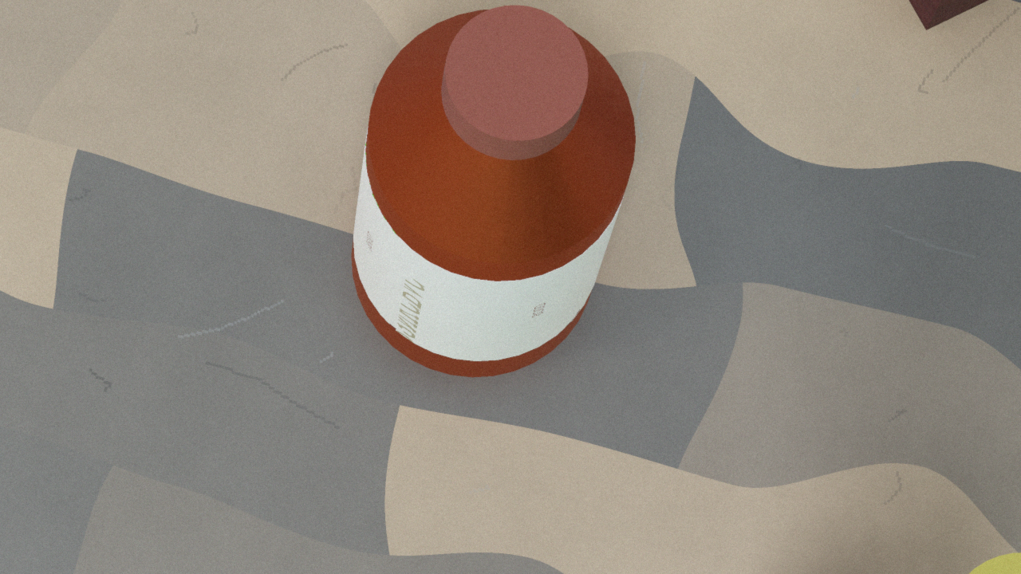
Query: How far do you reckon the surface at x=538, y=155 is from the bottle at pixel x=489, y=190?
Result: 1.5 cm
Query: Depth of the surface at x=538, y=155 from the viewer?
Result: 89.1 cm
Query: Report the depth value at the bottle at pixel x=489, y=190.
Result: 90.0 cm
Query: What's the z-distance of the surface at x=148, y=21 from the camera?
Result: 102.4 cm
Query: Could you work out the distance between the surface at x=923, y=163 and the surface at x=486, y=288?
Result: 14.6 cm
Query: At what distance from the camera does the surface at x=537, y=345 appear?
Result: 99.0 cm
